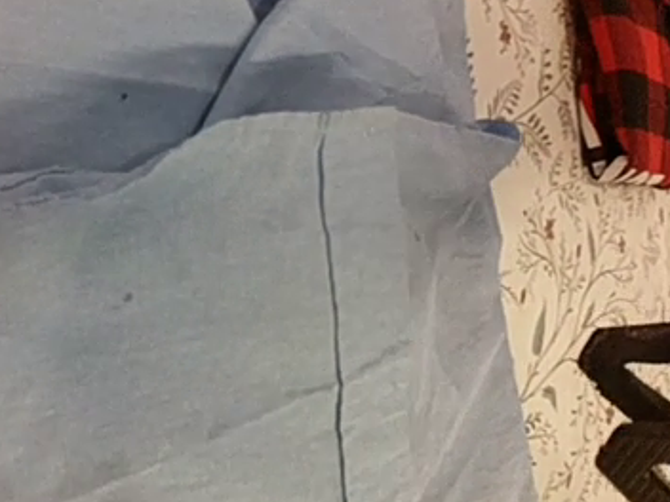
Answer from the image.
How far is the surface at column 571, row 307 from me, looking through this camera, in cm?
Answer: 39.1 cm
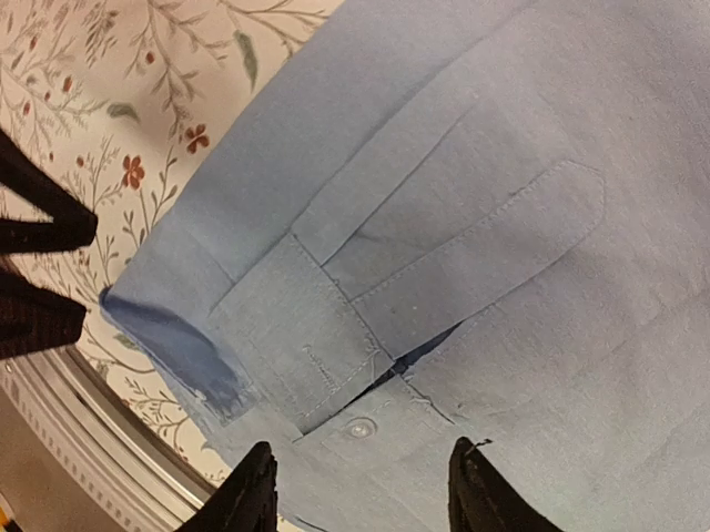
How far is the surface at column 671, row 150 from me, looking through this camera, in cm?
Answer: 12.1 cm
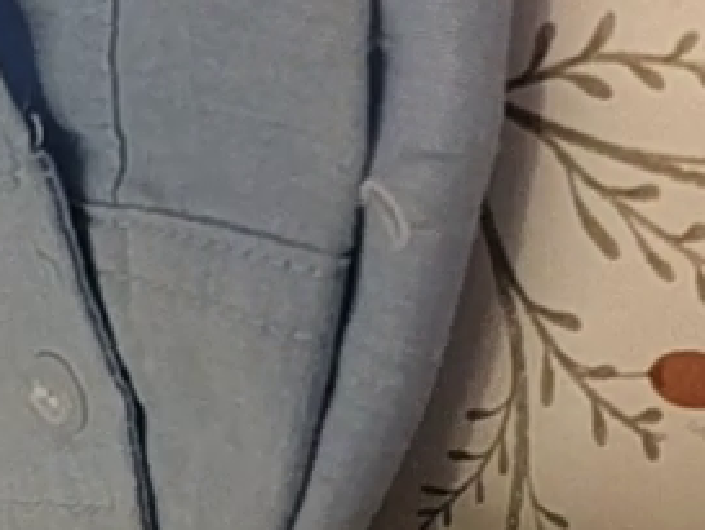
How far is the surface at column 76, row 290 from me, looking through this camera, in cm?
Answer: 10.3 cm
